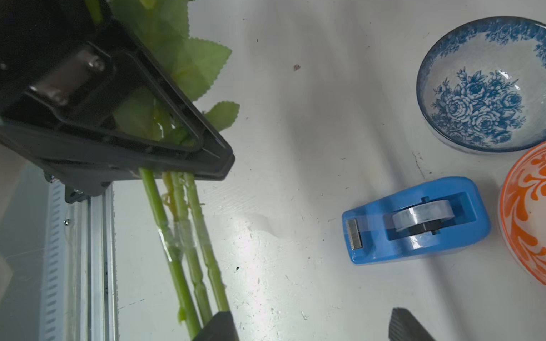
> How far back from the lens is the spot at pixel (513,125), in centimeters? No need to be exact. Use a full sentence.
The spot at pixel (513,125) sits 21 centimeters from the camera.
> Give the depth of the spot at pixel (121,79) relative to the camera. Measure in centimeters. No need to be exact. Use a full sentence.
In camera coordinates, the spot at pixel (121,79) has a depth of 13 centimeters.
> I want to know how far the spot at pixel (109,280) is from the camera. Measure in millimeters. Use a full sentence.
Along the camera's viewing axis, the spot at pixel (109,280) is 335 millimeters out.
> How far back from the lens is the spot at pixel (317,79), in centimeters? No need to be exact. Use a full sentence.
The spot at pixel (317,79) is at a depth of 32 centimeters.
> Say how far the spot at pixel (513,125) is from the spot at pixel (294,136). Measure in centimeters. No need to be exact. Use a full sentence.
Taking depth into account, the spot at pixel (513,125) and the spot at pixel (294,136) are 22 centimeters apart.
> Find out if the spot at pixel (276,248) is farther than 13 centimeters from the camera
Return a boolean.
True
